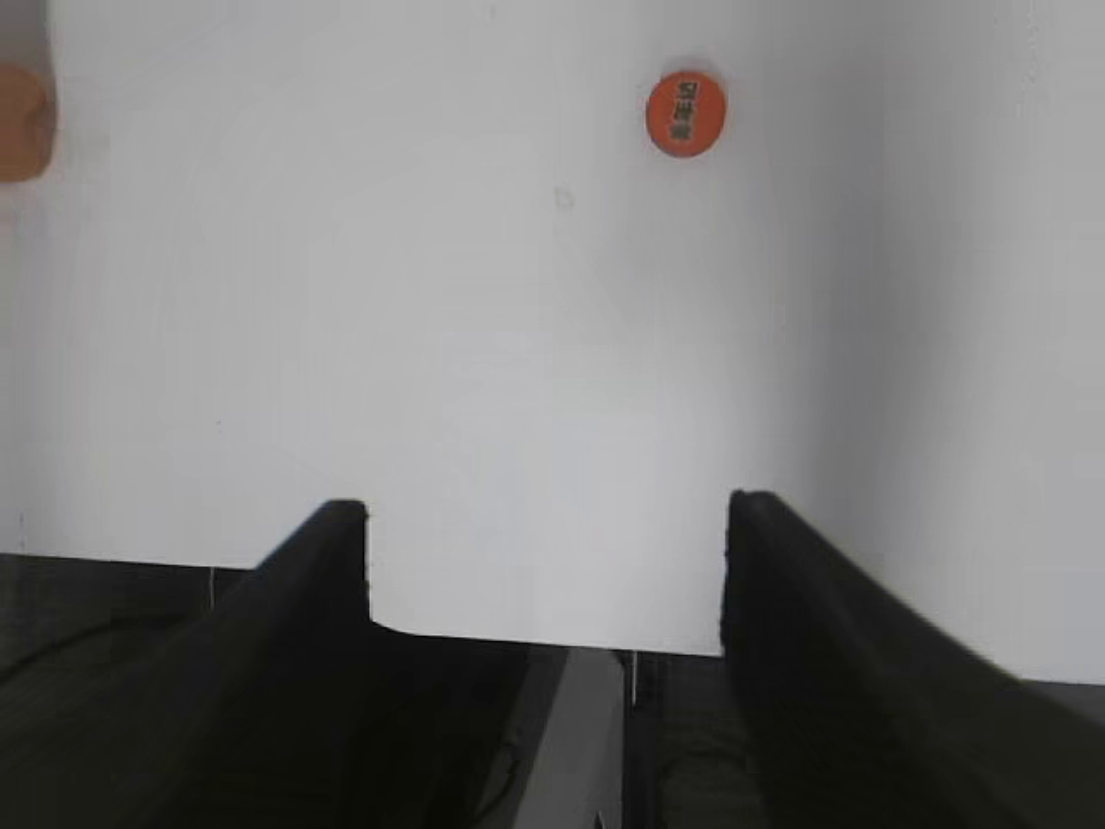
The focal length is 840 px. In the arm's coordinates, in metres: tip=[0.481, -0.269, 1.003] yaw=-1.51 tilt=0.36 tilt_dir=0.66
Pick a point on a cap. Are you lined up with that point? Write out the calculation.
Cap: at (688, 113)
Going straight down, the gripper lands at: (653, 375)
Error right in the picture ~ 0.012 m
Error up in the picture ~ 0.099 m
Picture right, in the arm's axes = (cos(yaw), sin(yaw)) = (cos(-1.51), sin(-1.51)) = (0.061, -0.998)
Picture up, in the arm's axes = (-sin(yaw), cos(yaw)) = (0.998, 0.061)
Move = error right * picture right + error up * picture up = 0.012 * (0.061, -0.998) + 0.099 * (0.998, 0.061) = (0.100, -0.006) m
New position = tip + move = (0.481, -0.269) + (0.100, -0.006) = (0.581, -0.275) m
Length of the move = sqrt(0.100**2 + (-0.006)**2) = 0.100 m
Lined up (within 0.02 m)? 0.100 >= 0.02, so no
